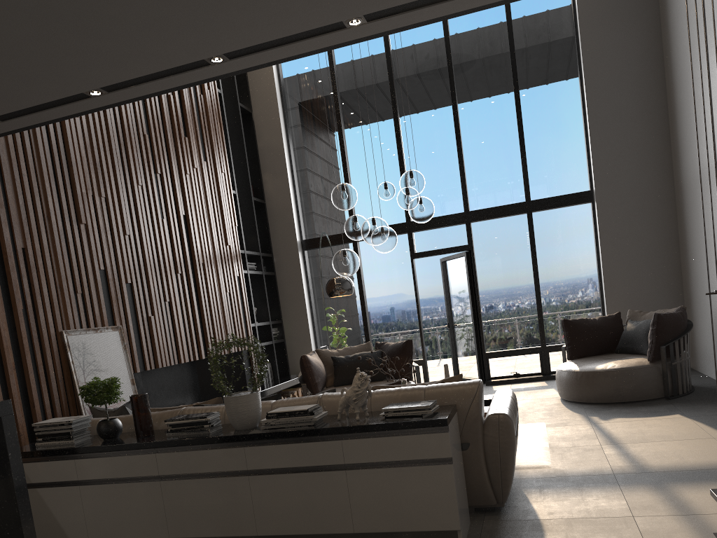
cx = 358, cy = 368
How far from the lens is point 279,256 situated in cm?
947

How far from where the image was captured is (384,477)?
3.22 metres

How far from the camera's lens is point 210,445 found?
11.4 ft

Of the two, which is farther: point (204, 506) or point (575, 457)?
point (575, 457)

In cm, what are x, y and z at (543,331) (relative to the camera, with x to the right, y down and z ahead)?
(263, -53, 871)

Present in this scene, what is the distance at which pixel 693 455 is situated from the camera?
4.26 m

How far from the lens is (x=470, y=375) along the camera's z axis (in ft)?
31.0

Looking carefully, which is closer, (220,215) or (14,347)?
(14,347)

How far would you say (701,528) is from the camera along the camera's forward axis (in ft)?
10.00

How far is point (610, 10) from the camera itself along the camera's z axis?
7856 mm

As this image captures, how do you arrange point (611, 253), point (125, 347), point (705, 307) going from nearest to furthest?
point (125, 347) < point (705, 307) < point (611, 253)

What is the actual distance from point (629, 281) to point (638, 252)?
1.28 feet

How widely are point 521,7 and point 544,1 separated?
0.99ft

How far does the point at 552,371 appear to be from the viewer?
8.79 metres

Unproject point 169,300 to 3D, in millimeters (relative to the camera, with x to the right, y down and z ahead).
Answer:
(-1967, -708, 6390)

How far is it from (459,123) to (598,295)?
3.13 m

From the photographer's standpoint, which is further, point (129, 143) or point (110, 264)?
point (129, 143)

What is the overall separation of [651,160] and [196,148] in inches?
227

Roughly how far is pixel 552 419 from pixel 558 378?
106cm

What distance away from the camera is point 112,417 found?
4.23 meters

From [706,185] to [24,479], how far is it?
6994 mm

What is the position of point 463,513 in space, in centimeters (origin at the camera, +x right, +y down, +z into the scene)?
(56, 78, 330)

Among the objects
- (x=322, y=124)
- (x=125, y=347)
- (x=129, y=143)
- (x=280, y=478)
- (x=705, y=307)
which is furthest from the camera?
(x=322, y=124)
